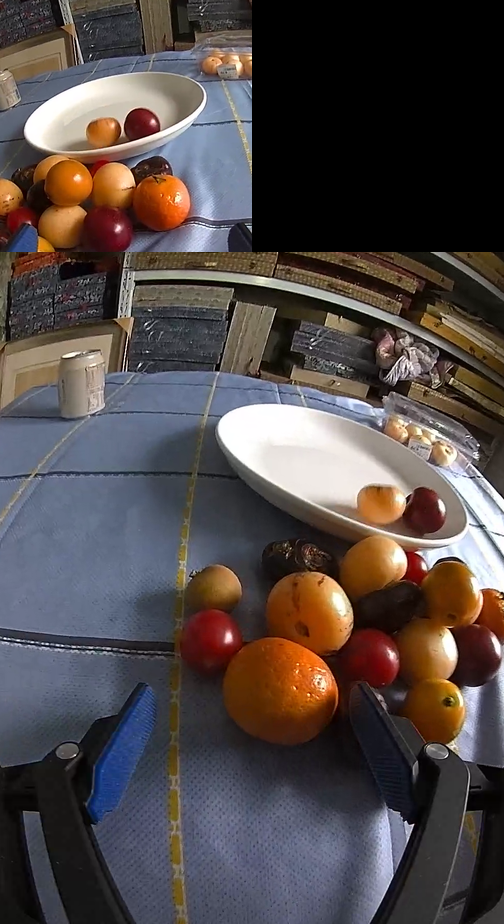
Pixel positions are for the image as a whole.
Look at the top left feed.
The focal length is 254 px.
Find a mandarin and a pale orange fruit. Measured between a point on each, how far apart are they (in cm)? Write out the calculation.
Mandarin: at (161, 202), depth ≈ 18.7 cm
Pale orange fruit: at (103, 131), depth ≈ 27.9 cm
Offset across the image ≈ 8.2 cm
Depth offset = 27.9 - 18.7 = 9.2 cm
Straight-line distance = √(offset across the image² + depth offset²) = √(8.2² + 9.2²) = 12.3 cm
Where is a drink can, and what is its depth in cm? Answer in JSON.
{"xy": [5, 90], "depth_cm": 51.9}
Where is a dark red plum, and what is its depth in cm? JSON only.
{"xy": [142, 124], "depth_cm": 27.3}
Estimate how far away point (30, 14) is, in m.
1.377
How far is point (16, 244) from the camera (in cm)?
9.0
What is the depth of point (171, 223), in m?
0.188
